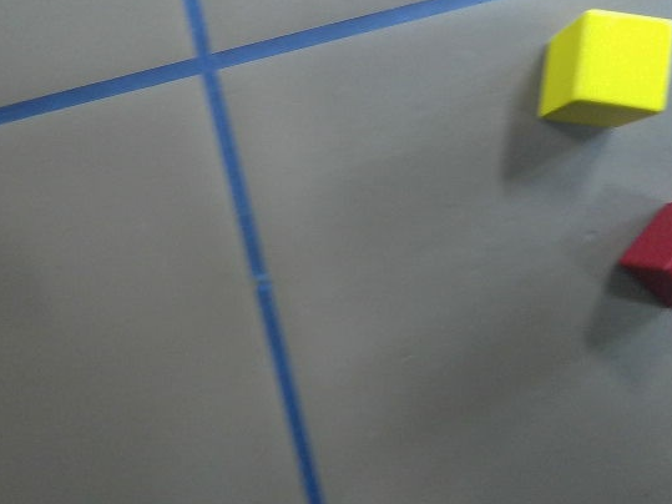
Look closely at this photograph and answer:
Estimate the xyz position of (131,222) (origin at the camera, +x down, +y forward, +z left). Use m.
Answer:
(-0.018, 0.342, 0.122)

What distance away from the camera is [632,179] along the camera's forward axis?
0.369m

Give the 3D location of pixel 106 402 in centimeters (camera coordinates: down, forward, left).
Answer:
(9.1, 34.6, 13.9)

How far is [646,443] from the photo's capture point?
37.8 cm

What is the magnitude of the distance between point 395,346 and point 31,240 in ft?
0.749

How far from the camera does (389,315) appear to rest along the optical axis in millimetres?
359

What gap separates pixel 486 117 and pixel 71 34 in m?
0.253

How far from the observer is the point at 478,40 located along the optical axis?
35.6cm

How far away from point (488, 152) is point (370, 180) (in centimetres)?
7.4

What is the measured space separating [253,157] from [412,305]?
132mm

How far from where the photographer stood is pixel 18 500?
13.52 inches

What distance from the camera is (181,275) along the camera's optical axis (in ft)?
1.137

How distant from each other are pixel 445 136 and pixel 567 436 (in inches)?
8.02

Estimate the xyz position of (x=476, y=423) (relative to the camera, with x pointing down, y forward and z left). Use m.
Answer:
(0.107, 0.368, -0.088)

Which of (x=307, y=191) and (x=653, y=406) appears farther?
(x=653, y=406)

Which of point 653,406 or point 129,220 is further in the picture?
point 653,406

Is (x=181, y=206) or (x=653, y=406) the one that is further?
(x=653, y=406)

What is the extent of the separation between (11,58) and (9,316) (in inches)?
6.00

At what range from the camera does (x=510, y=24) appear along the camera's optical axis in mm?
357

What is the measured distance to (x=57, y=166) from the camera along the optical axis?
1.105ft

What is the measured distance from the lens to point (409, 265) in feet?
1.178
